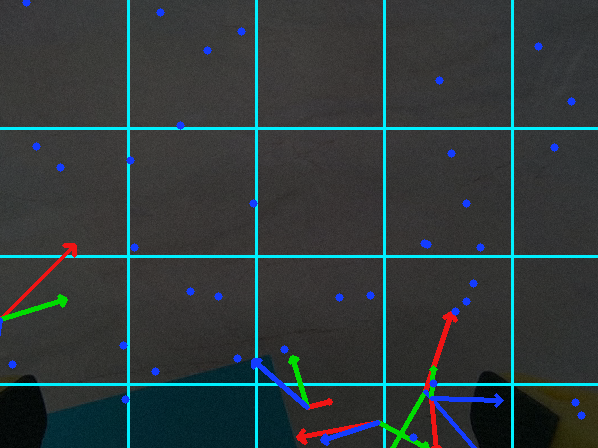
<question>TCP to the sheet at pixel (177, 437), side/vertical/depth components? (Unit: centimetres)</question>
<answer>left: 2.6, then down: 5.1, then forward: 3.0</answer>
